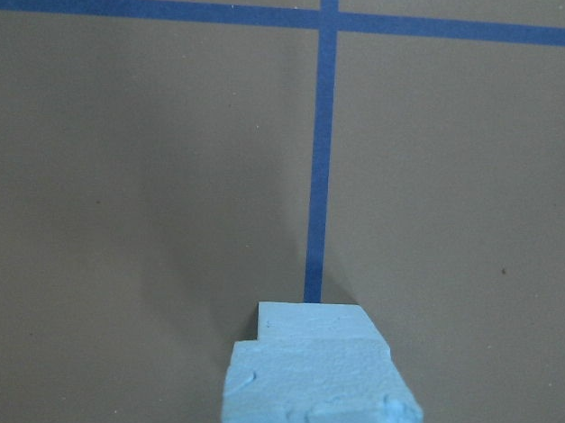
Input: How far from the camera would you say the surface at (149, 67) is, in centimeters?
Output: Roughly 22.2 cm
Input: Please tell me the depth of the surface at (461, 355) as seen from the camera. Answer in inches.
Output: Roughly 9.9 in
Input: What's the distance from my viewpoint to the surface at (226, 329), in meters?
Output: Roughly 0.240 m
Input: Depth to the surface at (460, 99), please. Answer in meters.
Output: Roughly 0.235 m
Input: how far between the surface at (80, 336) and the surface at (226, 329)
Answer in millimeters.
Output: Roughly 82 mm
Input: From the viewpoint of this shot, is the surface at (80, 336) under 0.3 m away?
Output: Yep
